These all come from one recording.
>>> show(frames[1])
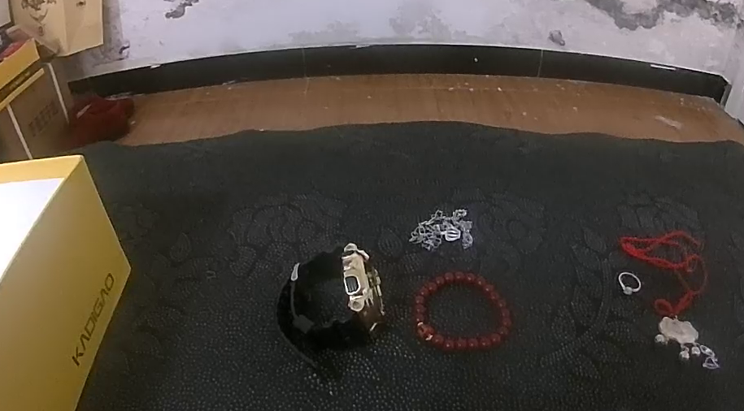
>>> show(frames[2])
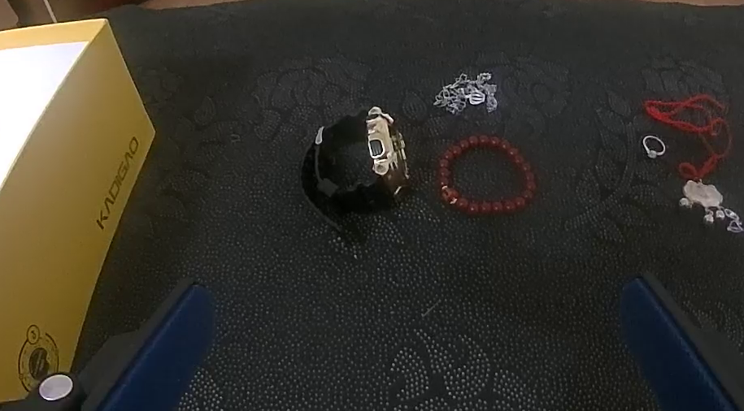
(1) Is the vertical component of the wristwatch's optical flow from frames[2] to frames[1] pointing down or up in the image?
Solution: Down
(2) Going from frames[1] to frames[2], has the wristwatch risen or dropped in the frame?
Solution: Risen
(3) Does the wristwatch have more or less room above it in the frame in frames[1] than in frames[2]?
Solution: More
